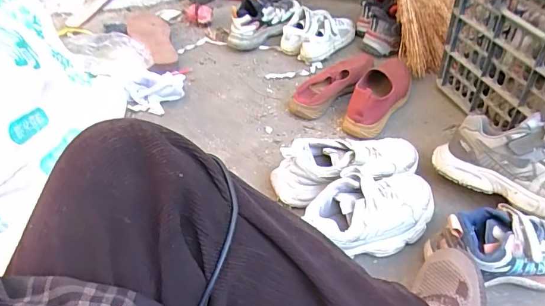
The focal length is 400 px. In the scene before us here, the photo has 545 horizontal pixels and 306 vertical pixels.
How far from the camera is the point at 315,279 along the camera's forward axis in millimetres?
345

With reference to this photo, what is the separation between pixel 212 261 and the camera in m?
0.34

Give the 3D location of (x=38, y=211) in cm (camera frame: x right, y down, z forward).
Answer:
(-18.5, 4.6, 32.7)

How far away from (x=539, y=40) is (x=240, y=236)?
52.2 cm

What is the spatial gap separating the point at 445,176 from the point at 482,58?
23.8 cm

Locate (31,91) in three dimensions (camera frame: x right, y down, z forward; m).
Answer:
(-0.382, -0.098, 0.650)

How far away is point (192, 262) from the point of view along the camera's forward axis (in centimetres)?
33.5

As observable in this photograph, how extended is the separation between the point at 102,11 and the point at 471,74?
3.567 feet

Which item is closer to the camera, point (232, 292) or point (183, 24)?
point (232, 292)

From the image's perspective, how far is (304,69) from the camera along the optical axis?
93.8 cm

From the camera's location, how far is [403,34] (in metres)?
0.86

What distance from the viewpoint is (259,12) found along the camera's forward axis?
0.99 meters

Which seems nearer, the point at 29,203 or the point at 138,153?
the point at 138,153

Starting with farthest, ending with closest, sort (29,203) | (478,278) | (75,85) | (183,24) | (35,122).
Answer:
1. (183,24)
2. (75,85)
3. (35,122)
4. (29,203)
5. (478,278)

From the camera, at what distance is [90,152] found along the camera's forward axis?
13.07 inches

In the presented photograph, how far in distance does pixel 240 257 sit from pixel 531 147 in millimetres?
445

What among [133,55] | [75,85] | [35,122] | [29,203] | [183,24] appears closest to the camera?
[29,203]

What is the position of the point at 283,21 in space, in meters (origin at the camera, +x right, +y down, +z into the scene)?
(0.030, -0.351, 1.055)

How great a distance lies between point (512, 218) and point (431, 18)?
526 mm

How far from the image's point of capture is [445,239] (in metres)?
0.53

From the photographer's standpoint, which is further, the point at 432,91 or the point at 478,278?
the point at 432,91

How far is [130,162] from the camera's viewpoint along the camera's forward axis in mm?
332

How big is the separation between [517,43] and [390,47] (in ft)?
1.11
